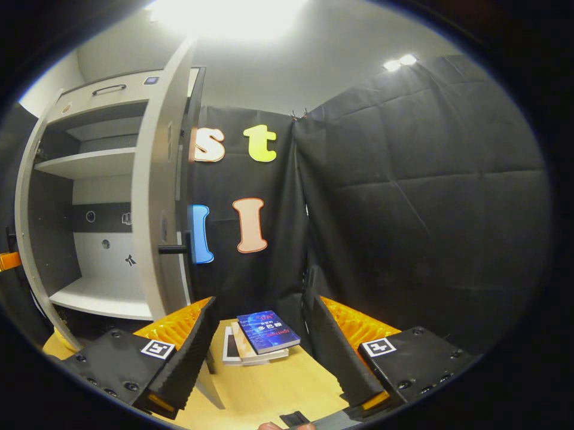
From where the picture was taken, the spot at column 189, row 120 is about 32 centimeters away.
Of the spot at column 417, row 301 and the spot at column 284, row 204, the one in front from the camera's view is the spot at column 417, row 301.
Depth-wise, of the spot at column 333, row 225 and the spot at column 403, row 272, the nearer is the spot at column 403, row 272.
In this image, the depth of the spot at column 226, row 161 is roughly 90 centimeters.
